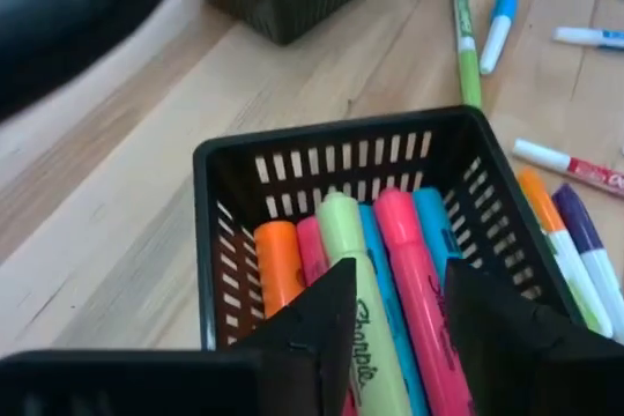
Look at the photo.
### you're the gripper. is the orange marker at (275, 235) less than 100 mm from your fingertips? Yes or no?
yes

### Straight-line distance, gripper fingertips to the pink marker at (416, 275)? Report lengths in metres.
Close to 0.035 m.

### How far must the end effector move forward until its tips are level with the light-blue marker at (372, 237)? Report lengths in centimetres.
Still 4.5 cm.

